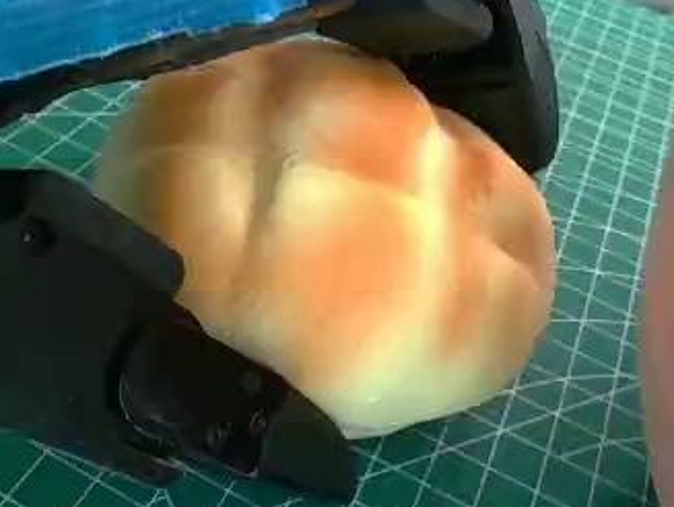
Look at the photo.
Ranking the roll at pixel (326,227) and point (600,42) by depth, the farther comes out as point (600,42).
The z-distance from the camera to point (582,172) is 22.4 centimeters.
Of point (450,468) and point (157,159), the one sitting further away is point (450,468).
Between point (596,155) and point (536,481), the one lying at greater depth is point (596,155).
The camera sees point (266,458) at a depth of 11.1 centimeters.
The straight-line distance between point (157,159) and the roll at pixel (326,227) is 2.6 centimeters.
The real-world distance between point (266,458) and point (536,481) is approximately 6.0 centimeters.
